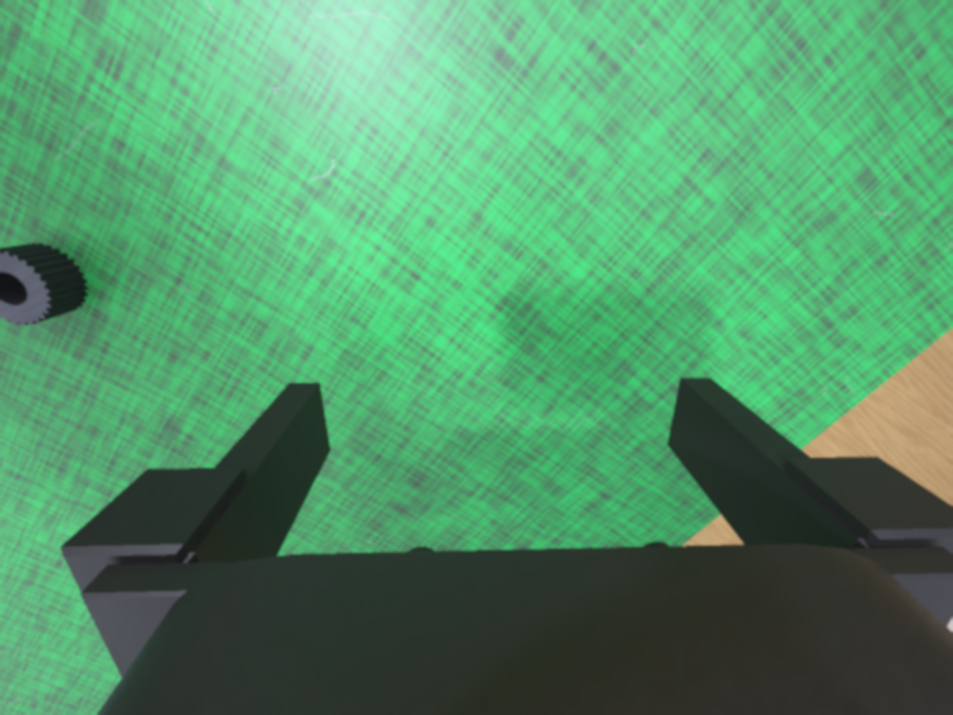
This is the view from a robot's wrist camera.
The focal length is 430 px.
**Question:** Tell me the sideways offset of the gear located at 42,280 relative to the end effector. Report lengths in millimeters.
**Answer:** 140mm to the left to line up with the gear located at 42,280.

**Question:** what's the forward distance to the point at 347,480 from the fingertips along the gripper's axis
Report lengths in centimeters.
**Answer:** About 2.9cm, forward only.

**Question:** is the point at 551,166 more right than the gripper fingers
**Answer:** yes

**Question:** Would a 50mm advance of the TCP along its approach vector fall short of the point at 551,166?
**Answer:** no

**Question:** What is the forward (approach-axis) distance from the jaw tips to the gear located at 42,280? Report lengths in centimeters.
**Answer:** 1.5cm in the pointing direction.

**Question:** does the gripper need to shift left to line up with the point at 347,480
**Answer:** yes

